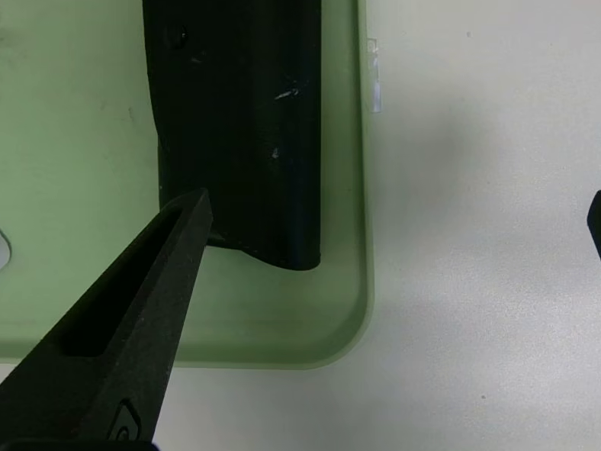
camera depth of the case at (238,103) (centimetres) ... 18.2
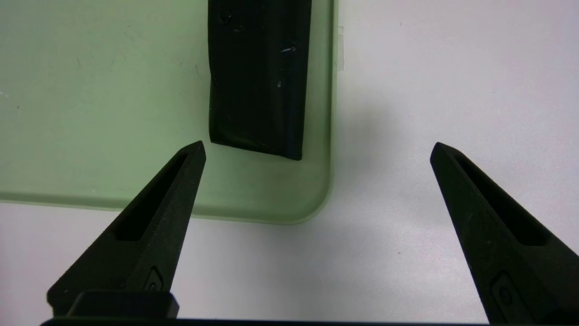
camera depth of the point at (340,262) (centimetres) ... 21.8
